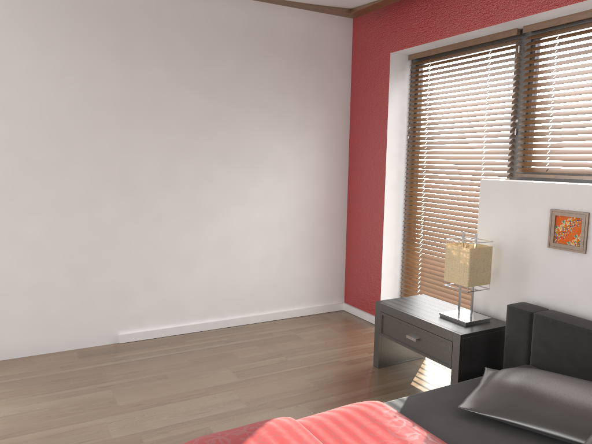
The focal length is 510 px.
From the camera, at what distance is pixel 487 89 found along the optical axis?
336cm

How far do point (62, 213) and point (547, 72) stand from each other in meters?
3.07

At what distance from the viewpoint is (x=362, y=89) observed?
4.14 meters

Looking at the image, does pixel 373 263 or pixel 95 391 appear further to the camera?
pixel 373 263

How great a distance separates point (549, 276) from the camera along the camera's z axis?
8.70 feet

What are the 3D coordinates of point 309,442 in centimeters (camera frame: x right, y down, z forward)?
(4, 73, 171)

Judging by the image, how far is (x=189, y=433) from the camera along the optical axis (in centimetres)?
242

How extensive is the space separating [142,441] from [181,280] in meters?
1.53

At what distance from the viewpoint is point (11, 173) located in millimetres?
3153

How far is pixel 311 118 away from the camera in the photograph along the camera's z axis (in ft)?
13.6

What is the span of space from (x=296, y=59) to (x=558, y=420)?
3089 millimetres

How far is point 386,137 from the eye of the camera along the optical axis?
3.90m

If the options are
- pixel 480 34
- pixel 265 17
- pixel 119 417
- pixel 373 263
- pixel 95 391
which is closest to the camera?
pixel 119 417

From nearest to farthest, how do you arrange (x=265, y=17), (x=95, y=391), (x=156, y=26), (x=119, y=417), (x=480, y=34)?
(x=119, y=417), (x=95, y=391), (x=480, y=34), (x=156, y=26), (x=265, y=17)

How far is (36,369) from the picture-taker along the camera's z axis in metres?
3.11

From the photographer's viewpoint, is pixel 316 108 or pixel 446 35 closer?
pixel 446 35

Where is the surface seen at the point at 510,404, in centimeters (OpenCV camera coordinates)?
(81, 69, 193)

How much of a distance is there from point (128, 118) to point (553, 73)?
266cm

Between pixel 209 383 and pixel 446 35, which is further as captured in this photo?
pixel 446 35

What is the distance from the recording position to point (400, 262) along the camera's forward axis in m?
4.11

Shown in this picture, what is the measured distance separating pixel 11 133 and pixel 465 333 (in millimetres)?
2880

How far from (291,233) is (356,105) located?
1.18 metres

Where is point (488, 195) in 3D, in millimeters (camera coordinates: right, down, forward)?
(1117, -156, 2969)
